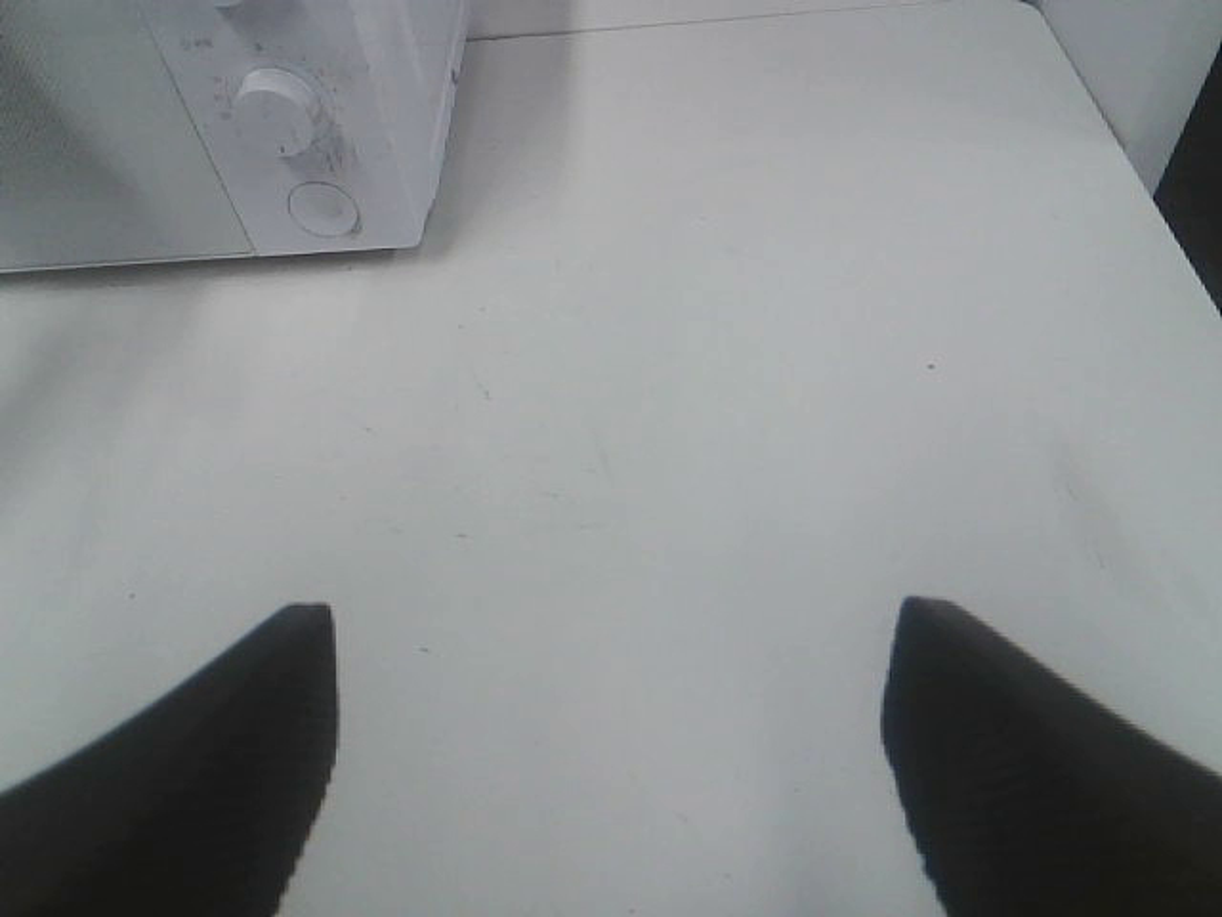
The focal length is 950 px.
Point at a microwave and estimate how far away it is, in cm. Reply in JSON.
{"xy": [176, 128], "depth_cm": 46.5}
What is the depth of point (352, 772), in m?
0.362
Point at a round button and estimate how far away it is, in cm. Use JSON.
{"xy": [277, 106], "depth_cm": 43.7}
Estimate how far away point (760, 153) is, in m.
0.581
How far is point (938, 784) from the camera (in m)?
0.106
